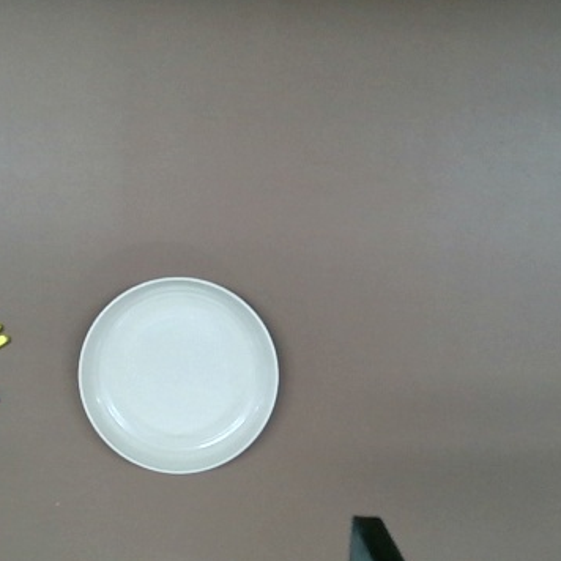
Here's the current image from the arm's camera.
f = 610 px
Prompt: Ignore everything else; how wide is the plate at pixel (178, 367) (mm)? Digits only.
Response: 198

